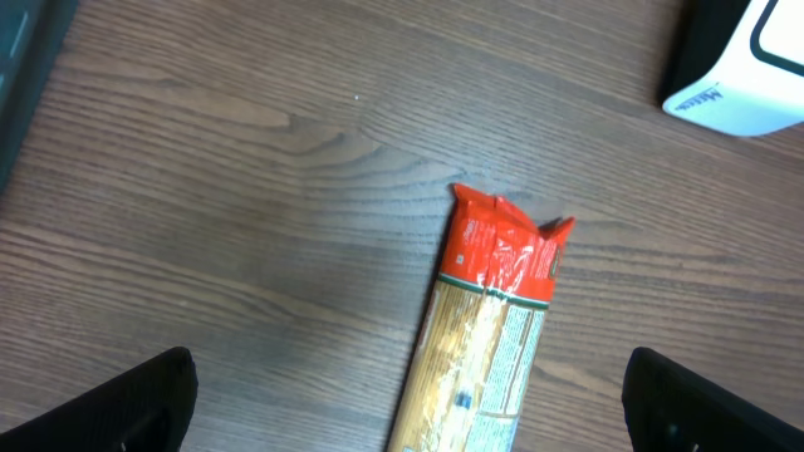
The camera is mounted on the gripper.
### hmm, the long orange pasta packet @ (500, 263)... left of my hand or right?
Right.

